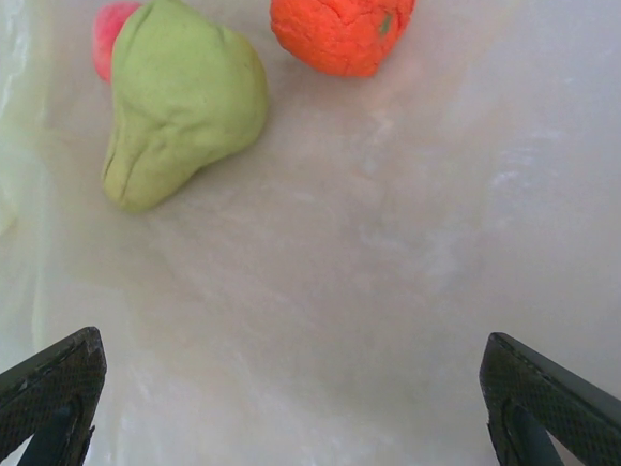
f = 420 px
Is the green pear more than 3 inches in width?
nope
